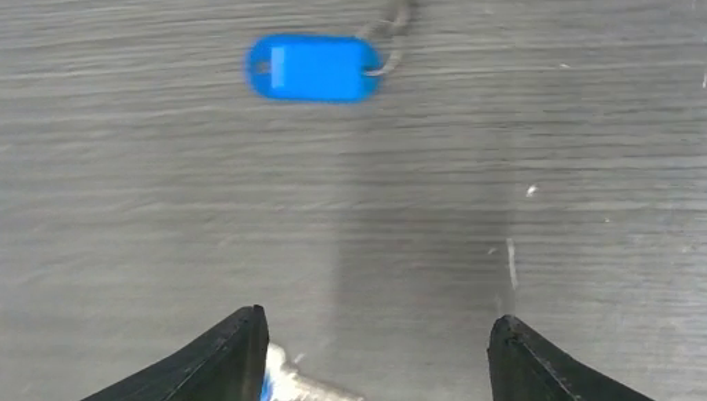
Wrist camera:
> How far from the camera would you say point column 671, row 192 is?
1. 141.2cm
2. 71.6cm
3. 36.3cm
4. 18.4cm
4
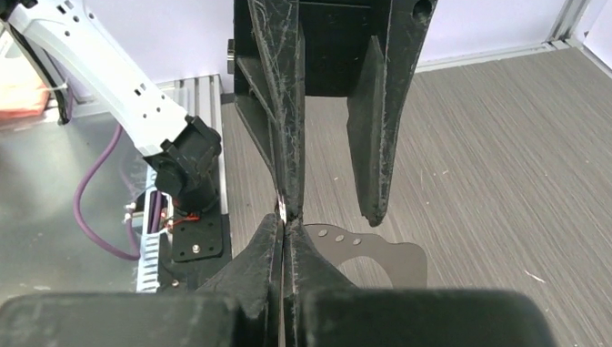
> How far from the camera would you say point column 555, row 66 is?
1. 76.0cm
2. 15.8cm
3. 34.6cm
1
